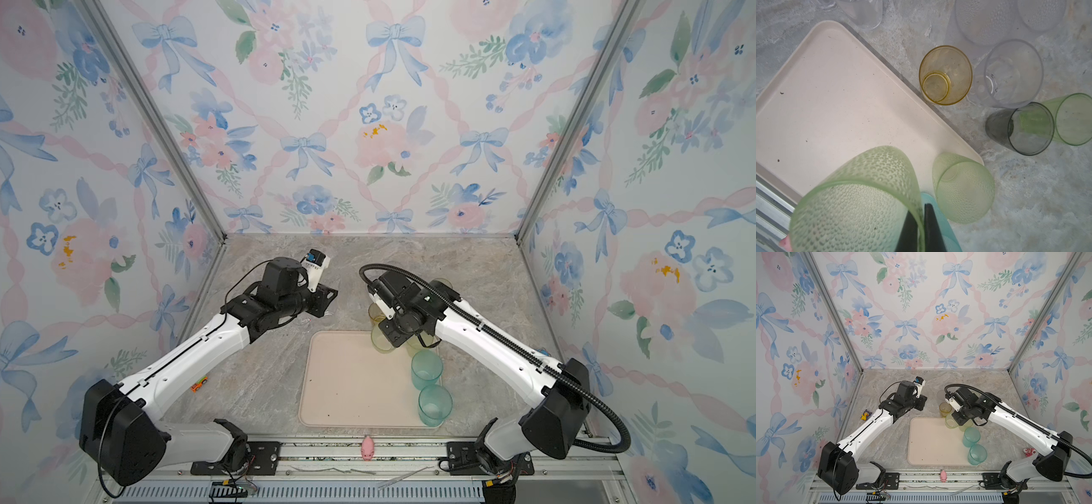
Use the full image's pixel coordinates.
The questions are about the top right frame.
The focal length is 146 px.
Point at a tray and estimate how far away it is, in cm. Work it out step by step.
Position in the image: (824, 89)
Edge pixels: (796, 203), (907, 86)
Span in pixels = √((907 - 796)² + (203 - 86)²) = 161 px
True span ≈ 27.4 cm
Distance from the camera = focal length · true span / span in pixels = 146 · 27.4 / 161 = 24.8 cm
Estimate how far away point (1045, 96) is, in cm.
29.4
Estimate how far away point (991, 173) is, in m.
0.295
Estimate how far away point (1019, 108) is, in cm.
21.7
